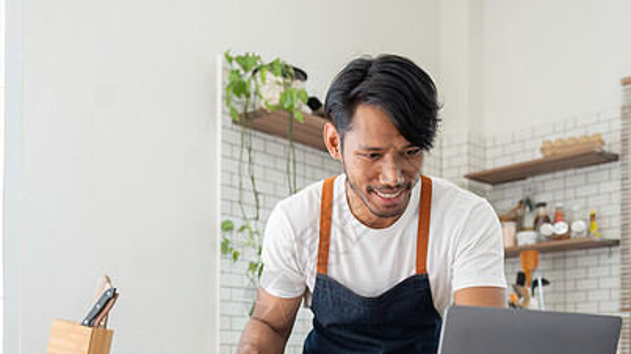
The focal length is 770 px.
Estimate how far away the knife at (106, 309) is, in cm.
225.4
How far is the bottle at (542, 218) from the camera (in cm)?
459.8
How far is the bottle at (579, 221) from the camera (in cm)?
441.8
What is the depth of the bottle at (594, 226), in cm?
436.3
